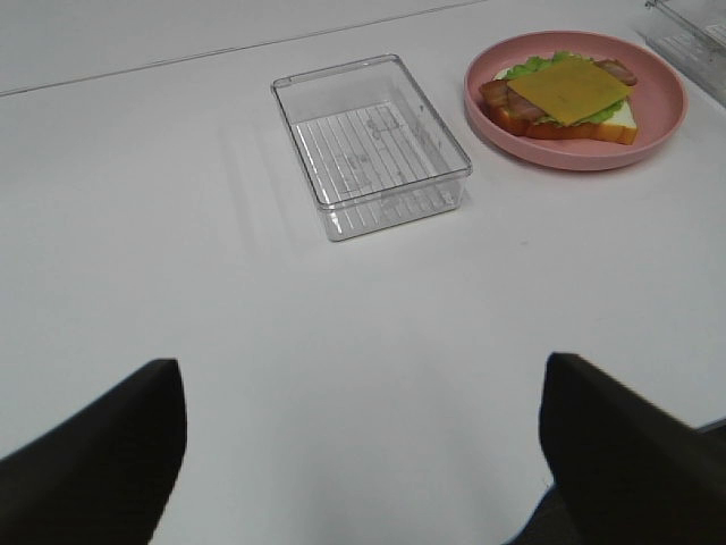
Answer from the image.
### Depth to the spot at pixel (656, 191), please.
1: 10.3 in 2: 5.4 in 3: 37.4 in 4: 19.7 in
4

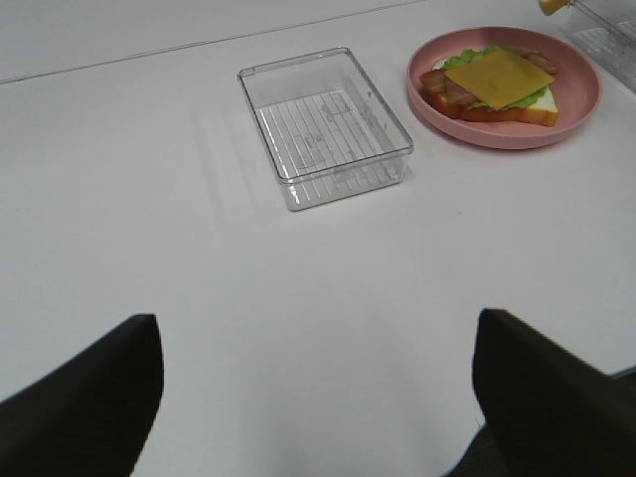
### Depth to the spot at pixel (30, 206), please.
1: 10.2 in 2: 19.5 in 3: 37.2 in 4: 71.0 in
2

